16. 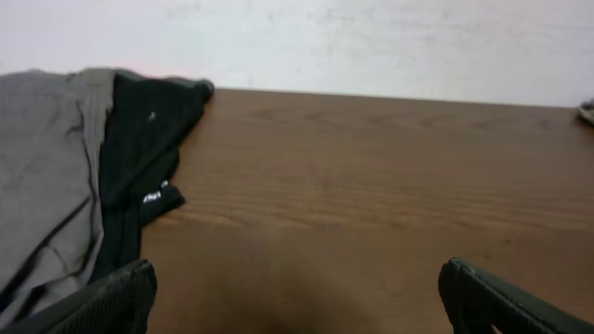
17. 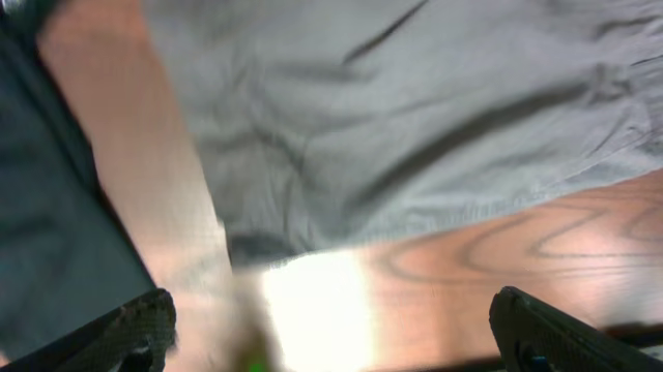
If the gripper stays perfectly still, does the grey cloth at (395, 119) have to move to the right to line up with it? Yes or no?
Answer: No.
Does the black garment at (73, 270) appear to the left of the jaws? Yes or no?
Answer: Yes.
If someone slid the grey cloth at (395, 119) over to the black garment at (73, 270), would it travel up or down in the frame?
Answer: Down.
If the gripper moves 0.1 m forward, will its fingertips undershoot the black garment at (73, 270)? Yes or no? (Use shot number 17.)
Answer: Yes.
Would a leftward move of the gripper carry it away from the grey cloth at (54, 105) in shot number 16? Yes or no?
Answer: No.
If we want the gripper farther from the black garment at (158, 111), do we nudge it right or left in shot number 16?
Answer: Right.
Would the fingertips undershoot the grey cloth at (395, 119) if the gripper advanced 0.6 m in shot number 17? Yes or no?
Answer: No.
